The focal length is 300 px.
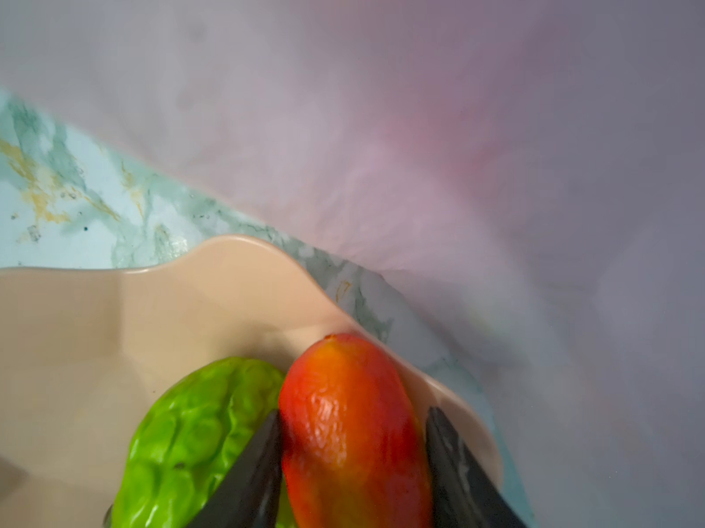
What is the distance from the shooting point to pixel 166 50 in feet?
0.54

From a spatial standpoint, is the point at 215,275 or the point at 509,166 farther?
the point at 509,166

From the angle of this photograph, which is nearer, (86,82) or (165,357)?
(165,357)

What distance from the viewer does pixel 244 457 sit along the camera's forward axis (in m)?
0.07

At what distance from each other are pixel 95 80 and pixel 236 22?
89 millimetres

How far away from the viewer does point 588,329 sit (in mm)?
159

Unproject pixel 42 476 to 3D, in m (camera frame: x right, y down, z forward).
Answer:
(-0.144, 0.092, 0.139)

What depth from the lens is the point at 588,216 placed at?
16.0 cm

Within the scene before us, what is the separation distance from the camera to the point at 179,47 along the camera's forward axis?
0.536 ft

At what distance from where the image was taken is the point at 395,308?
162 mm

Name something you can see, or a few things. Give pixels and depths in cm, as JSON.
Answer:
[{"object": "red-orange fruit", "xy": [340, 388], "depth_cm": 8.2}]

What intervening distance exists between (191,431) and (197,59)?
0.18 meters

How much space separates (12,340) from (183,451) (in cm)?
8.1

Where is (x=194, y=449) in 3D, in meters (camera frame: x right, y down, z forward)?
(-0.049, 0.054, 0.093)

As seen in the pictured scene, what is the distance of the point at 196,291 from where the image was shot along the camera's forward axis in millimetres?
120

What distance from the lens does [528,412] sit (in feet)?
0.53

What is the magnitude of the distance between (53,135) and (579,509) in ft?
1.14
